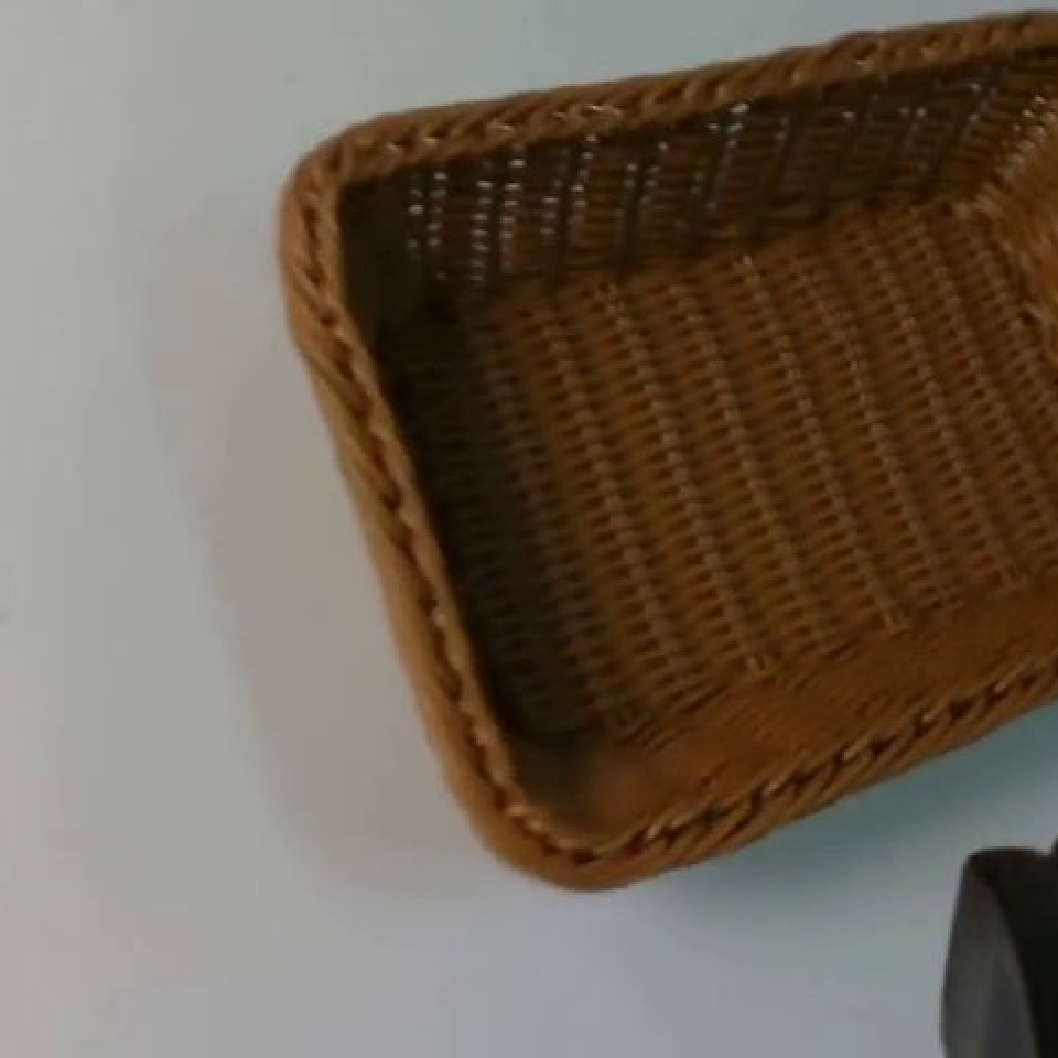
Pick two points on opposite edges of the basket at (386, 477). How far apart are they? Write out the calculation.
Real span ≈ 20.4 cm
Edge pixels: (690, 72), (925, 758)
Span in the image = sqrt((925 - 690)^2 + (758 - 72)^2) = 725 px
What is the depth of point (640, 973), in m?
0.370
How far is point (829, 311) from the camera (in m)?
0.456
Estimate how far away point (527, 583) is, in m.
0.394
